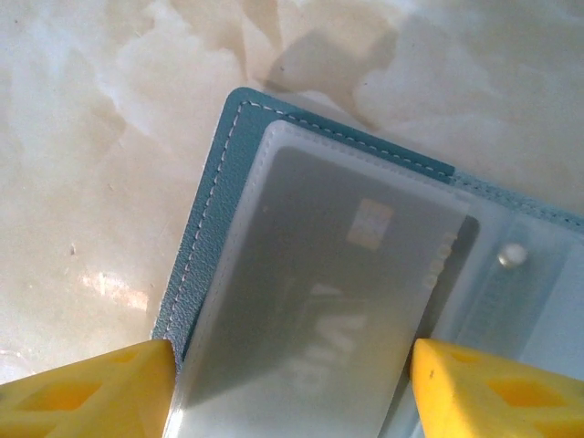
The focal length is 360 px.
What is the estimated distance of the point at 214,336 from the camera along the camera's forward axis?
9.4 cm

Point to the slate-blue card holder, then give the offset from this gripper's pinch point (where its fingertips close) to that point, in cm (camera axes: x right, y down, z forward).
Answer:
(212, 214), offset (-2.1, -3.7, -0.1)

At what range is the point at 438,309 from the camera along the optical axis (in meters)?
0.095

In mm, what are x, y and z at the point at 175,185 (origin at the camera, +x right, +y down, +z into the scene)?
(-31, -10, 95)

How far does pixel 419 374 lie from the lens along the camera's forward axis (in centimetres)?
9.0

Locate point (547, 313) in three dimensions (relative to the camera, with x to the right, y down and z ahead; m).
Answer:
(0.067, 0.024, 0.093)

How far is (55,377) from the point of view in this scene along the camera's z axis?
70 mm

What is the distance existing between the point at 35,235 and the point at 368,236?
3.54 inches

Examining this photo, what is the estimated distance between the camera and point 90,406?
0.060m

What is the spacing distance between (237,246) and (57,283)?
53mm

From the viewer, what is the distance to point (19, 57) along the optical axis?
91mm

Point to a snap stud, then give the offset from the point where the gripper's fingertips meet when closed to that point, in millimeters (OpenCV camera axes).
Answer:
[513,256], offset (57, -26, 0)

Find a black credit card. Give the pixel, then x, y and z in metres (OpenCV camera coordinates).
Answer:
[338, 274], at (0.012, 0.013, 0.090)

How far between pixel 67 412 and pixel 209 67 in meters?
0.079

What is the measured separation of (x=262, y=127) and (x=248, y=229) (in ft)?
0.084

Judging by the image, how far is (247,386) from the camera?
0.313 feet

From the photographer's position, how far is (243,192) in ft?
0.297
